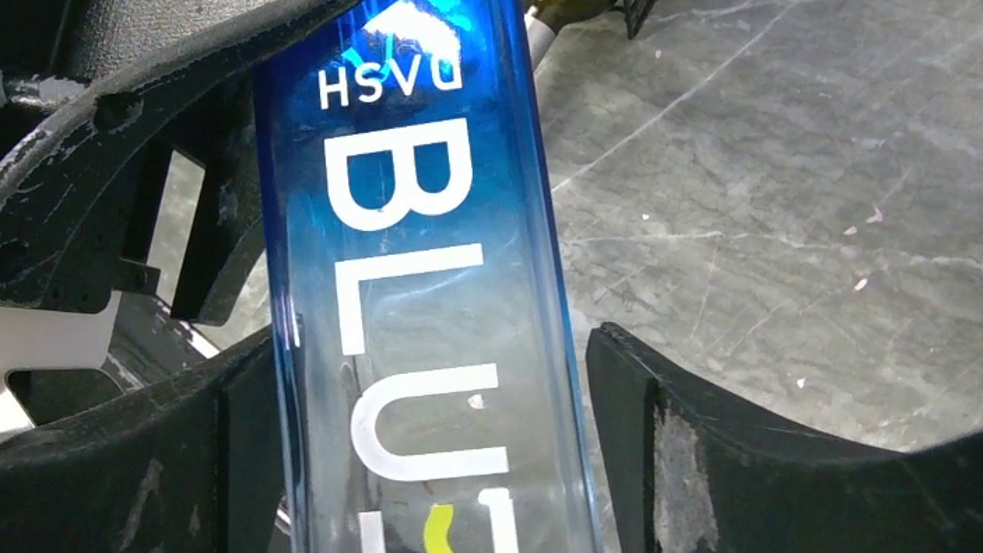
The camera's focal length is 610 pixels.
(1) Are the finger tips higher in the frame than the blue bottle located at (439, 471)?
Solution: yes
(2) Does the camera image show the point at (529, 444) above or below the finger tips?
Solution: below
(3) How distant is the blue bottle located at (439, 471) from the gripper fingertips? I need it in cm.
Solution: about 4.2 cm
